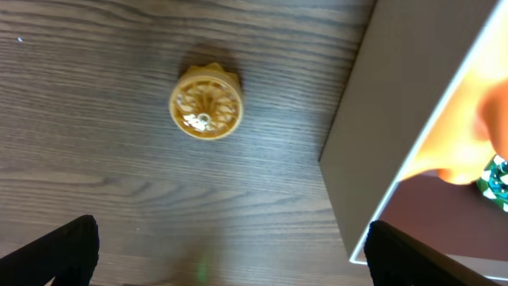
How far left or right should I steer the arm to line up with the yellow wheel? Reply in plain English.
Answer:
1.7 centimetres to the left, approximately.
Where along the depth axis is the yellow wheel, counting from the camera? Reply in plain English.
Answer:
It's roughly 19.0 centimetres from the lens.
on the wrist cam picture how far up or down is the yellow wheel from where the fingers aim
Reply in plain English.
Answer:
Nudge it 0.8 centimetres up.
